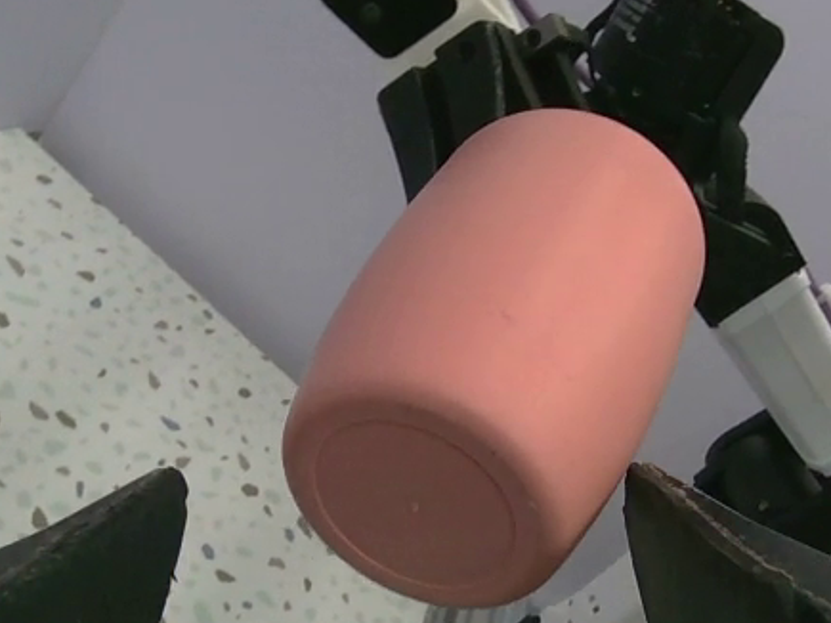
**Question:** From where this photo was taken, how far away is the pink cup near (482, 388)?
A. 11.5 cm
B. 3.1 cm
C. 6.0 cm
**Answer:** A

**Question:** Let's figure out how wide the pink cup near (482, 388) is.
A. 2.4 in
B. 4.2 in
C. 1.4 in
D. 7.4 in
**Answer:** A

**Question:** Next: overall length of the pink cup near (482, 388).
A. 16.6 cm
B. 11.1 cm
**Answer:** B

